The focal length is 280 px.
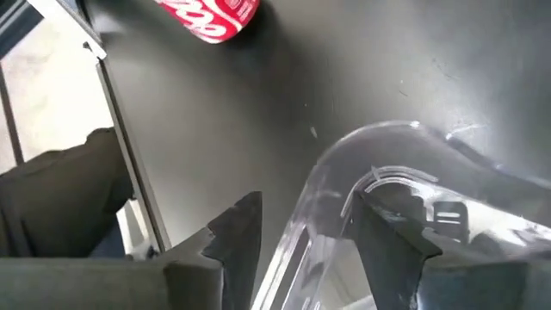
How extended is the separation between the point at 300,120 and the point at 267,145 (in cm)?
3.3

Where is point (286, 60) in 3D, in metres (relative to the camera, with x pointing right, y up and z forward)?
(0.006, 0.077, 0.225)

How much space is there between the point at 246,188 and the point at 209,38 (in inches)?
4.77

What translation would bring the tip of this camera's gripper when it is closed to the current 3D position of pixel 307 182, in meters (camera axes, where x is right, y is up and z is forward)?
(0.011, -0.001, 0.097)

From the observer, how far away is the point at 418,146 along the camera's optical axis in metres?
0.18

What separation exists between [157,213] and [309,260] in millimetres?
146

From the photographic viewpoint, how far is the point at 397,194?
18.0 cm

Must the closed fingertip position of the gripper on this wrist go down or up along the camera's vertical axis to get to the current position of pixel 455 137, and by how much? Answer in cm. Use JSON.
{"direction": "up", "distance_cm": 3.1}

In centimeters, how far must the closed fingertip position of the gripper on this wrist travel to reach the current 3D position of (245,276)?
3.9

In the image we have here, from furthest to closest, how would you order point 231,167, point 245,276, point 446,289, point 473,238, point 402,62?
1. point 231,167
2. point 402,62
3. point 473,238
4. point 245,276
5. point 446,289

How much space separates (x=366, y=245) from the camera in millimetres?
90

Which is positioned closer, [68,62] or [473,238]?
[473,238]

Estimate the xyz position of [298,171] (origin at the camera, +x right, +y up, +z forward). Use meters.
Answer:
(0.015, -0.011, 0.214)

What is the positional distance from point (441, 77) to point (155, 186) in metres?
0.25

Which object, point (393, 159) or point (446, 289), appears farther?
point (393, 159)

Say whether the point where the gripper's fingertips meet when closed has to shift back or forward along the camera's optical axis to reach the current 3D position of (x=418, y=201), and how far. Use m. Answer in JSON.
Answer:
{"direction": "forward", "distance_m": 0.066}

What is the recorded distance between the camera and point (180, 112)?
259 mm

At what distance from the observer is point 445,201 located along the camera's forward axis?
0.559 feet

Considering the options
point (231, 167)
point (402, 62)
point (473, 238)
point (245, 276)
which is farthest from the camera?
point (231, 167)

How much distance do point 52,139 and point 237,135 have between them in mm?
1893

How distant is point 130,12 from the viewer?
0.29m

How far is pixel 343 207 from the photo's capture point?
0.19 meters

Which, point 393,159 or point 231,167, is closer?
point 393,159

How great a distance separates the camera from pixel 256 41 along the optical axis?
23.6 cm

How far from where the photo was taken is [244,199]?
0.10m

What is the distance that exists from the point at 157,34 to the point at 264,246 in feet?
0.75

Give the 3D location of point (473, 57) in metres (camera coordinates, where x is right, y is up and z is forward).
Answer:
(0.125, 0.064, 0.178)
